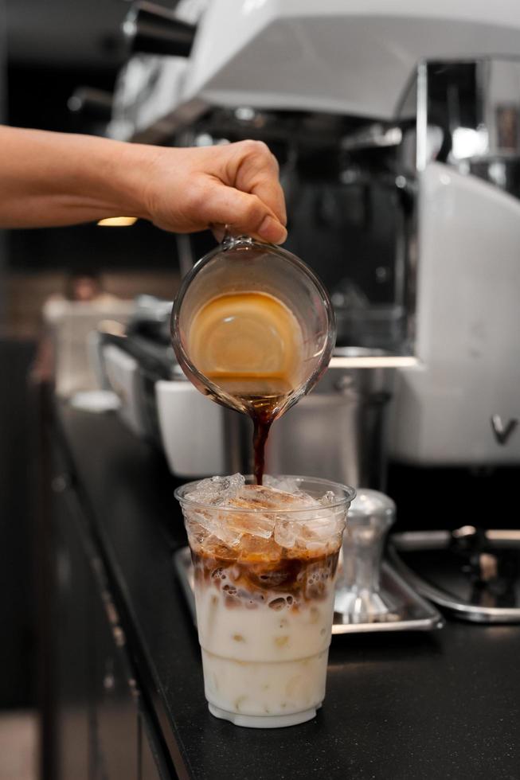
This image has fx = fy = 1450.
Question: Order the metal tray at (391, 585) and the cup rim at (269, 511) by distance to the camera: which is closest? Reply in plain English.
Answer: Measured from the camera, the closer of the metal tray at (391, 585) and the cup rim at (269, 511) is the cup rim.

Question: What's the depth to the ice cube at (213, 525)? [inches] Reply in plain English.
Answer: Measured from the camera, the ice cube at (213, 525) is 29.5 inches away.

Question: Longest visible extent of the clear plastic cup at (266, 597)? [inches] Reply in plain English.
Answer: At its longest, the clear plastic cup at (266, 597) measures roughly 5.1 inches.

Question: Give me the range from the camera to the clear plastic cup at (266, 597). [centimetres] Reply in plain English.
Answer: The distance from the camera to the clear plastic cup at (266, 597) is 74.2 centimetres.

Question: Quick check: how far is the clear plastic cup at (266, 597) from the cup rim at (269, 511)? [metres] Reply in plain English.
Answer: The cup rim at (269, 511) lies at a distance from the clear plastic cup at (266, 597) of about 0.045 metres.

